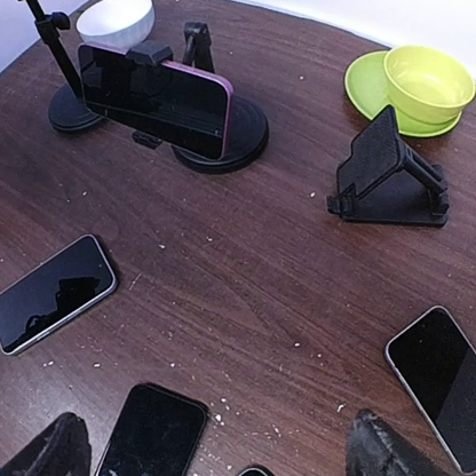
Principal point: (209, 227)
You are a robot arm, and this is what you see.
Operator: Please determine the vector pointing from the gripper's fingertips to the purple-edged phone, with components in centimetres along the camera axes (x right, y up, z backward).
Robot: -2.6, 14.6, -18.6
